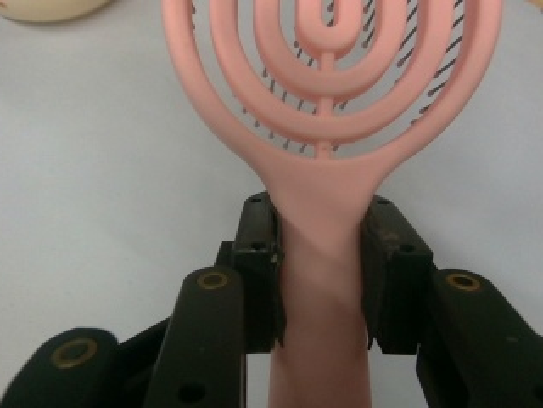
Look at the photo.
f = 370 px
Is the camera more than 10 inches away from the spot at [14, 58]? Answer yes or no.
no
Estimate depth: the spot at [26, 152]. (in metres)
0.177 metres from the camera.
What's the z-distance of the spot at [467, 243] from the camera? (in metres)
Somewhere near 0.173 metres.
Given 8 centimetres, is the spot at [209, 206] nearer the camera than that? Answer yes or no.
no
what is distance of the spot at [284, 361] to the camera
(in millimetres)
75 millimetres or so.
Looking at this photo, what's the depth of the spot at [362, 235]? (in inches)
Somewhere near 3.0 inches.
